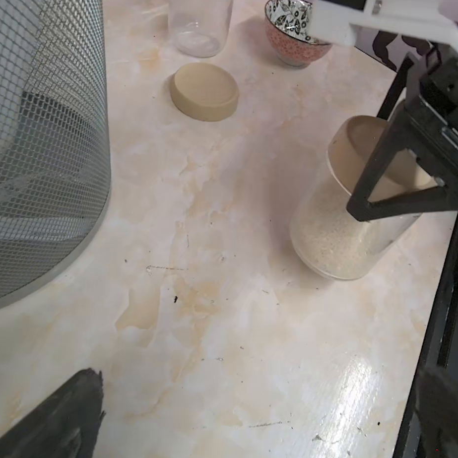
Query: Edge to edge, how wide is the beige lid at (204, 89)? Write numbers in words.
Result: eighty millimetres
